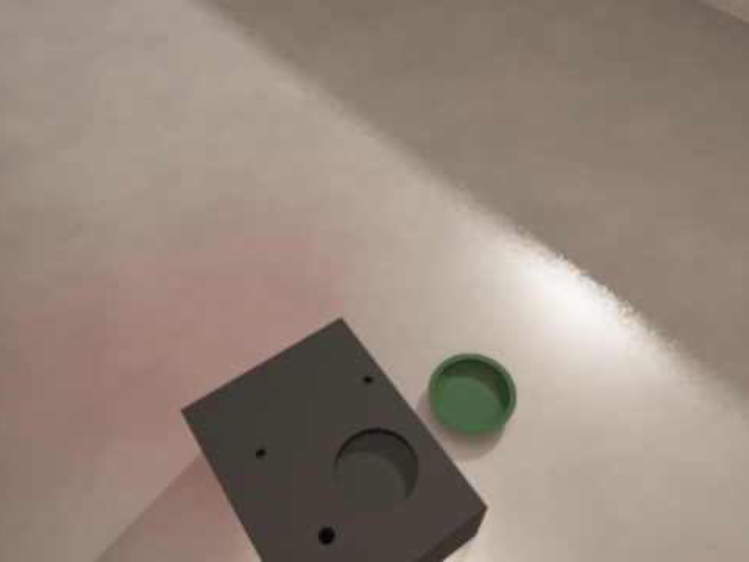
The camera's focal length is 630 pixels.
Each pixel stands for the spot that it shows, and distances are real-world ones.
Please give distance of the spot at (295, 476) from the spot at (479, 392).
Approx. 159 millimetres
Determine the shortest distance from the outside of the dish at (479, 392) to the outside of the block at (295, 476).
Approx. 25 millimetres
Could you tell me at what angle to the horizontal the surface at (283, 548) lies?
Approx. 0°
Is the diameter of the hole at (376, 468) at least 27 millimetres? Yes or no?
Yes
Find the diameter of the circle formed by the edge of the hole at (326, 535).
Approx. 10 millimetres
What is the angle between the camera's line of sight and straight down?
Approx. 35°
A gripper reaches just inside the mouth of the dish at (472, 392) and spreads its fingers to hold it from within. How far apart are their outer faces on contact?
Approx. 55 millimetres
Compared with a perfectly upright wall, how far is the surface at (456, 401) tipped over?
Approx. 90°
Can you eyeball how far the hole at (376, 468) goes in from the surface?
Approx. 9 millimetres
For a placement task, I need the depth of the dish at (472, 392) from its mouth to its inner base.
Approx. 9 millimetres
